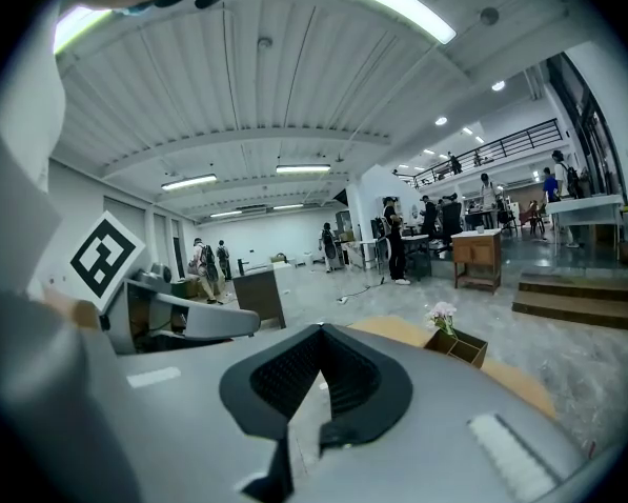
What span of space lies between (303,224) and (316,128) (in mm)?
3027

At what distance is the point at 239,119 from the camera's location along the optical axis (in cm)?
165.5

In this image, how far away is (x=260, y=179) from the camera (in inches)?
143.71

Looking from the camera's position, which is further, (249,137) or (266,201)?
(266,201)

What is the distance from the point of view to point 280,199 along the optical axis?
4.717 meters

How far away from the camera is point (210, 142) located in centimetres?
176.3

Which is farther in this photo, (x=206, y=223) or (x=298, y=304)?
(x=206, y=223)

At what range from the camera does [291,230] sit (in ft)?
16.116

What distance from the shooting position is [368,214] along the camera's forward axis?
4.218m

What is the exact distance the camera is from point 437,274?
2301 millimetres

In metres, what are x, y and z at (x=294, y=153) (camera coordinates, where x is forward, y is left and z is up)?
(2.828, 0.410, 1.939)

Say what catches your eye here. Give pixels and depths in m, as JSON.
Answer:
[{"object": "flower box", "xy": [458, 344], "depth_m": 0.379}]

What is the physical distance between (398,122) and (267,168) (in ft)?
9.132

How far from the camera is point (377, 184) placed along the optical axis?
4550 millimetres

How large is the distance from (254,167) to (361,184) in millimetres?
2774

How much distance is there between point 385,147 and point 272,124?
85.87 inches

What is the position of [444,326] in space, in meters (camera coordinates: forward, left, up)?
(0.446, -0.470, -0.278)

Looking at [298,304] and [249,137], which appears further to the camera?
[298,304]
